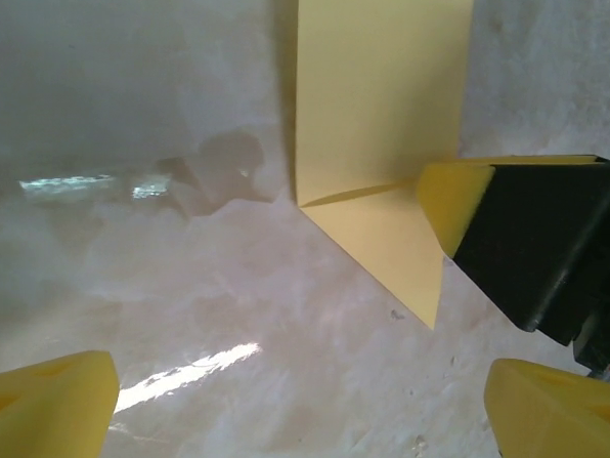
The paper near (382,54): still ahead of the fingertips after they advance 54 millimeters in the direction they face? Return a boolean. True
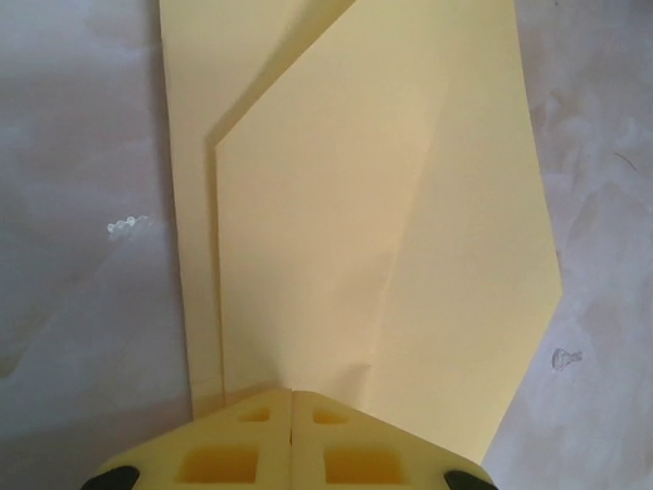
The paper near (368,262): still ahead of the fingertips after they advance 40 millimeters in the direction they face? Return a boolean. False
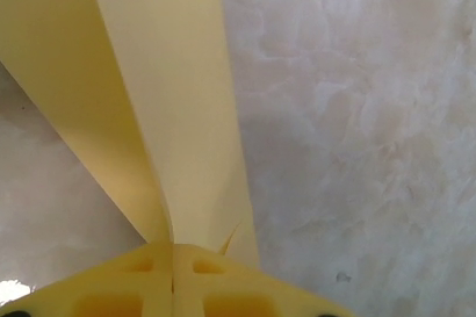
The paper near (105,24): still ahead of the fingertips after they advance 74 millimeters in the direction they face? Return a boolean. False
